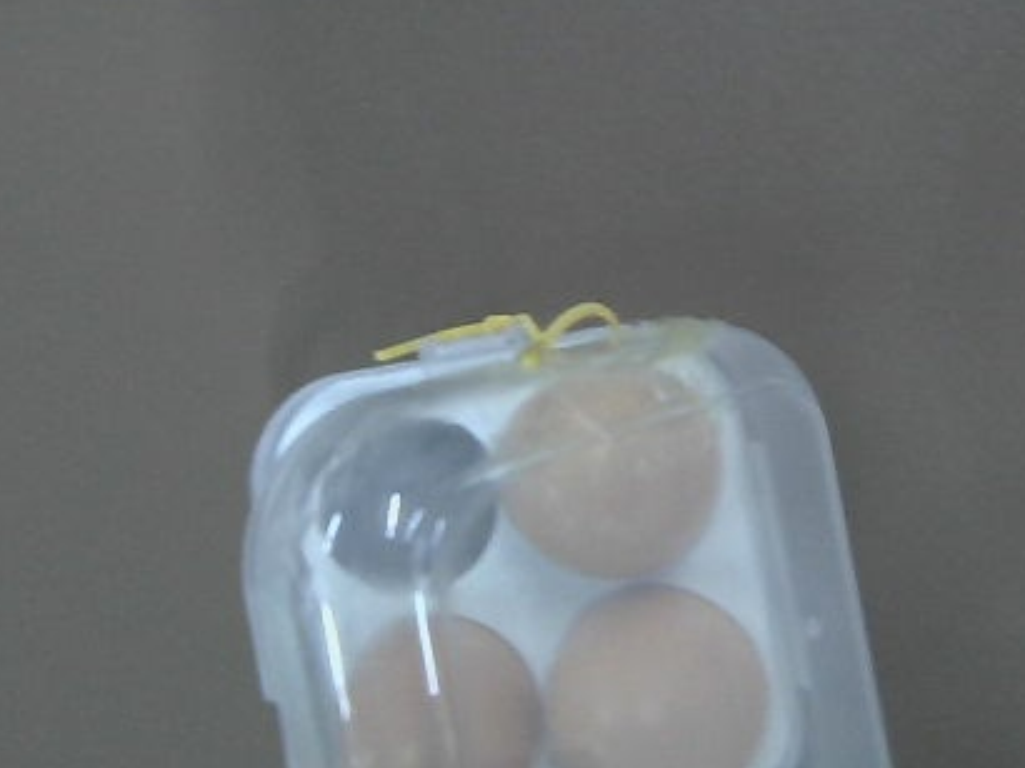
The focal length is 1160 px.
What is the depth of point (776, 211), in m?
0.260
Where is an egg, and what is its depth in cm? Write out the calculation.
Position in the image: (656, 686)
Edge pixels: (557, 656), (754, 754)
Size in pixels = sqrt((754 - 557)^2 + (754 - 656)^2) = 220 px
True size: about 4.2 cm
Distance = focal length * true size / size in pixels = 1160 * 4.2 / 220 = 22.1 cm
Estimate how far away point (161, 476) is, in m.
0.278
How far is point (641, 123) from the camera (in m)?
0.264
